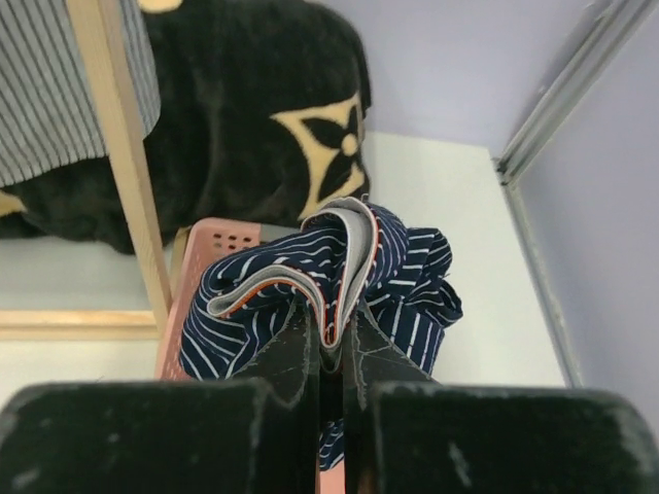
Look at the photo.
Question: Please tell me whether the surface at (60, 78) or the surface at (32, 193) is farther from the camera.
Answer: The surface at (32, 193)

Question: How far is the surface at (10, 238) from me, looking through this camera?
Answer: Approx. 46.4 cm

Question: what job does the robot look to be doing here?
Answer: moving a garment into or out of a basket

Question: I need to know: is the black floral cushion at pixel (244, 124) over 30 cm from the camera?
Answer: Yes

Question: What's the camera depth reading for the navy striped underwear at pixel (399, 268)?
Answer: Approx. 14.9 cm

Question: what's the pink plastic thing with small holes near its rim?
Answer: a basket

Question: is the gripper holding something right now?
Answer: yes, some fabric

